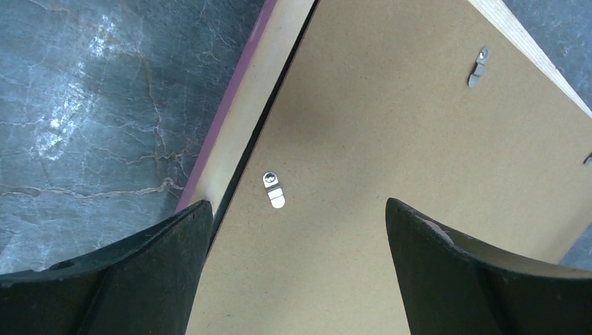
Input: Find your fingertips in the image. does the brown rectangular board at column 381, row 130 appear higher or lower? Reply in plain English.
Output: The brown rectangular board at column 381, row 130 is higher in the image.
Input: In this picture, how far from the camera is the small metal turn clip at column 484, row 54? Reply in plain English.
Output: About 188 millimeters.
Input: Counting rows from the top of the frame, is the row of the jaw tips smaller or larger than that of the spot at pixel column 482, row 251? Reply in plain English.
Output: The row number is smaller for the jaw tips.
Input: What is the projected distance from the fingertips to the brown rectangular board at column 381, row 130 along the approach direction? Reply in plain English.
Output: 51 millimeters in the pointing direction.
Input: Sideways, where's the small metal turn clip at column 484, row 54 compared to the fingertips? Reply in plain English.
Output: Best guess: 118 millimeters to the right.
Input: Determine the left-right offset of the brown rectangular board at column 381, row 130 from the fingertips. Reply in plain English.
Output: 50 millimeters to the right, approximately.
